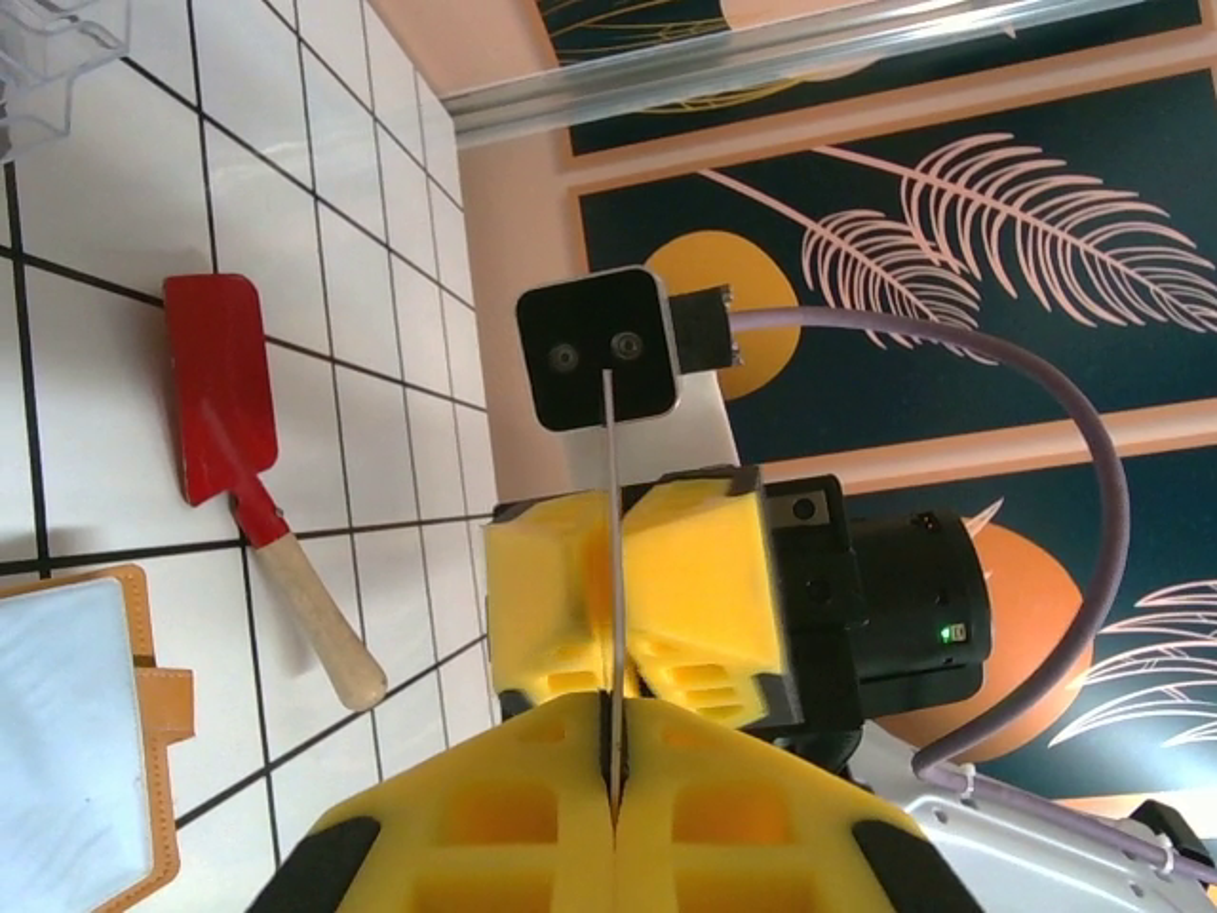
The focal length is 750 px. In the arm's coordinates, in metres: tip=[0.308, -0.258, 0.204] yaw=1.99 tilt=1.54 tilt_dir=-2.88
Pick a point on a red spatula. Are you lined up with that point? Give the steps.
Red spatula: pixel (217, 343)
Where the gripper would land, going straight down: left of the picture
Error right in the picture ≈ 0.025 m
Error up in the picture ≈ 0.225 m
Picture right, in the arm's axes = (cos(yaw), sin(yaw)) = (cos(1.99), sin(1.99)) = (-0.407, 0.913)
Picture up, in the arm's axes = (-sin(yaw), cos(yaw)) = (-0.913, -0.407)
Move = error right × picture right + error up × picture up = 0.025 × (-0.407, 0.913) + 0.225 × (-0.913, -0.407) = (-0.216, -0.069) m
Goal = tip + move = (0.308, -0.258) + (-0.216, -0.069) = (0.092, -0.327) m
Length of the move = √((-0.216)² + (-0.069)²) = 0.227 m
Lined up (within 0.02 m)? 0.227 ≥ 0.02, so no
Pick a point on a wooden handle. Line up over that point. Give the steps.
Wooden handle: pixel (356, 676)
Where the gripper would land, going straight down: left of the picture
Error right in the picture ≈ 0.168 m
Error up in the picture ≈ 0.163 m
Picture right, in the arm's axes = (cos(yaw), sin(yaw)) = (cos(1.99), sin(1.99)) = (-0.407, 0.913)
Picture up, in the arm's axes = (-sin(yaw), cos(yaw)) = (-0.913, -0.407)
Move = error right × picture right + error up × picture up = 0.168 × (-0.407, 0.913) + 0.163 × (-0.913, -0.407) = (-0.217, 0.087) m
Goal = tip + move = (0.308, -0.258) + (-0.217, 0.087) = (0.091, -0.171) m
Length of the move = √((-0.217)² + 0.087²) = 0.234 m
Already lined up (within 0.02 m)? 0.234 ≥ 0.02, so no
